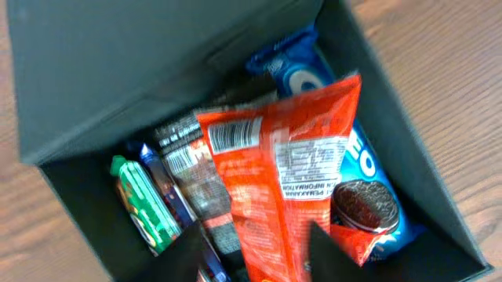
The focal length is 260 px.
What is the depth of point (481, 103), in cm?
20.4
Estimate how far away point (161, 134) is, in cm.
20.4
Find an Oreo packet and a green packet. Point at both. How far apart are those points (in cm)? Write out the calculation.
Oreo packet: pixel (292, 59), depth ~ 17.2 cm
Green packet: pixel (152, 218), depth ~ 18.0 cm
Offset across the image ~ 14.8 cm
Depth offset = 18.0 - 17.2 = 0.8 cm
Straight-line distance = sqrt(offset across the image**2 + depth offset**2) = sqrt(14.8**2 + 0.8**2) = 14.8 cm
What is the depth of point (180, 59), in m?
0.133
